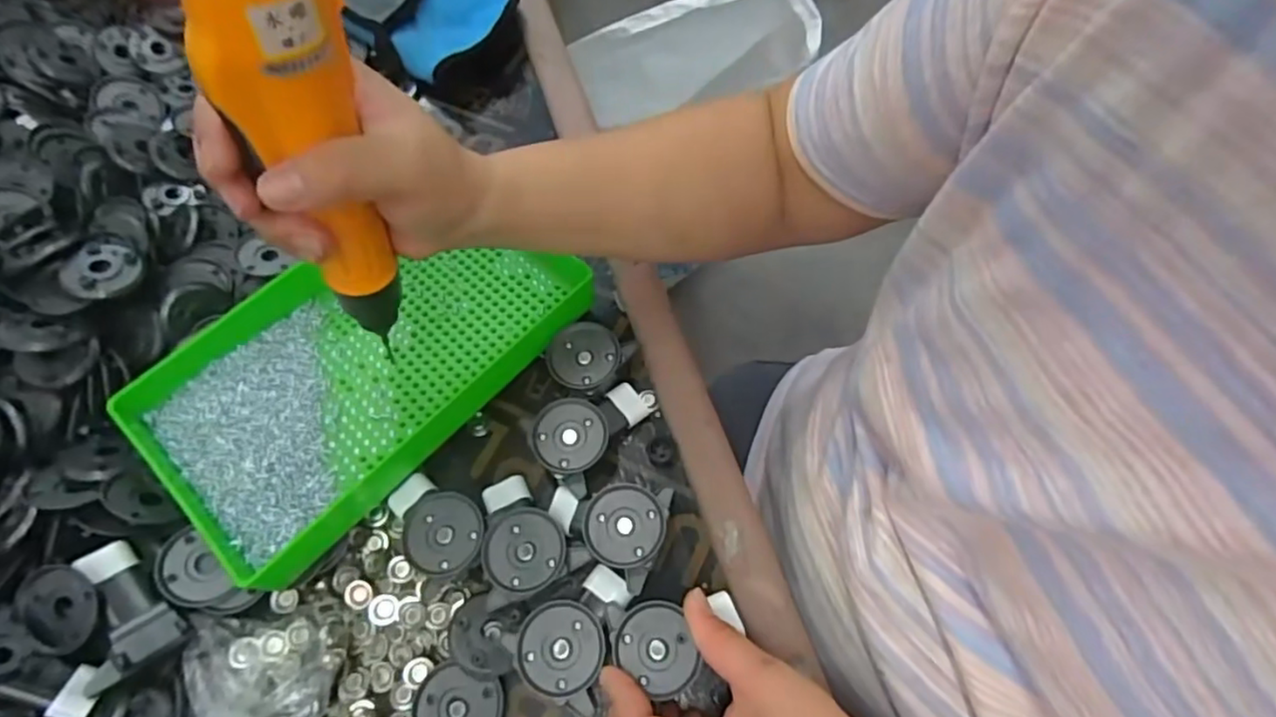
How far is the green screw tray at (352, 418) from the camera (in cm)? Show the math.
Endpoints: (211, 550), (586, 262)
Actual size ≈ 28.1 cm
Apparent size = √((586 − 211)² + (550 − 262)²) = 473 px
Focal length ≈ 630 px
Depth = focal length × actual size ÷ apparent size = 630 × 28.1 ÷ 473 = 37.4 cm
